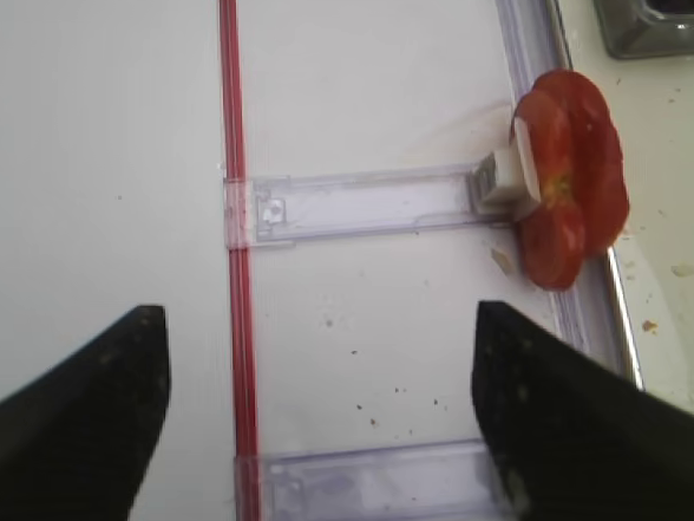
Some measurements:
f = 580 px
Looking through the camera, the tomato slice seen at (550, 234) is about 25.9 centimetres away.
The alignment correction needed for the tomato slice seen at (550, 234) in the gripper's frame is 10.4 centimetres right and 3.5 centimetres down.
